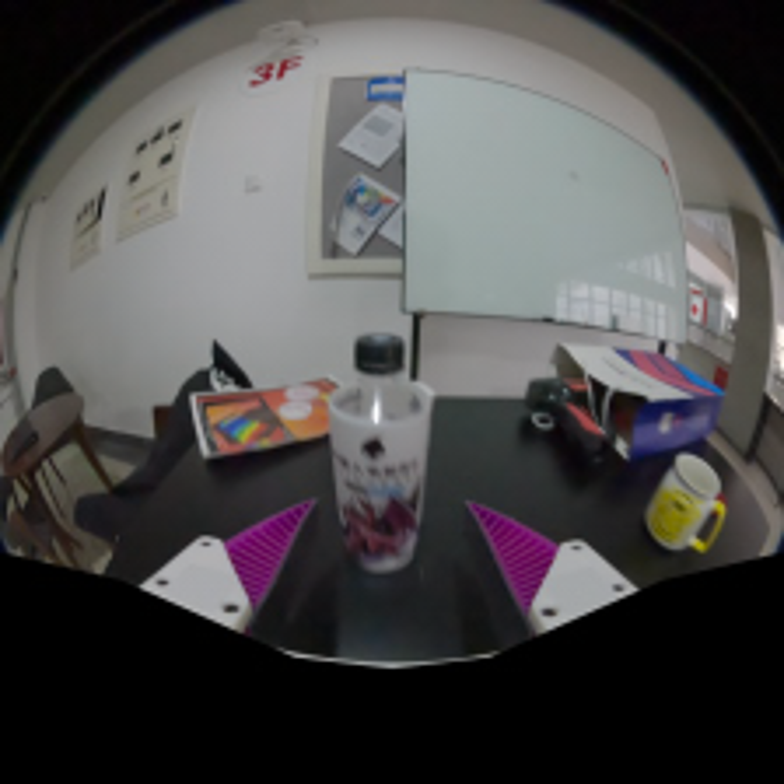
Question: Determine the physical width of the small bottle near (379,425). In cm, please.
Answer: The small bottle near (379,425): about 5.7 centimetres.

